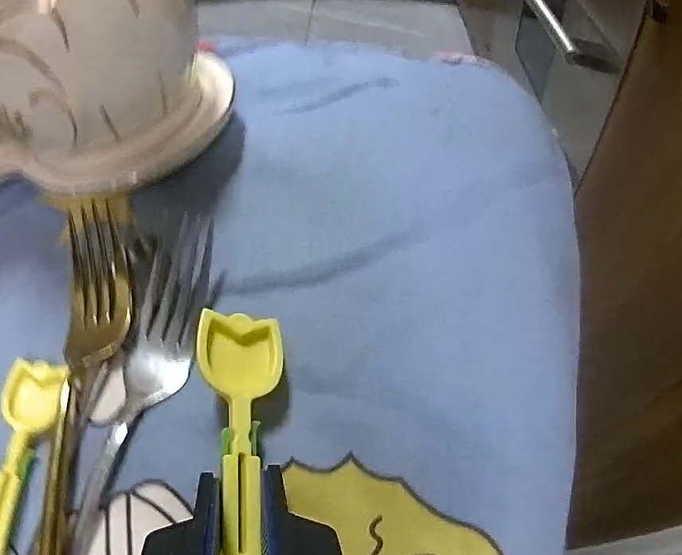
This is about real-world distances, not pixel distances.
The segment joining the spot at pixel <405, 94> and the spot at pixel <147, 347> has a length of 16.3cm.
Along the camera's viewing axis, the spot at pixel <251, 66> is 23.3cm out.
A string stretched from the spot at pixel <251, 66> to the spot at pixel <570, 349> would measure 19.4cm.
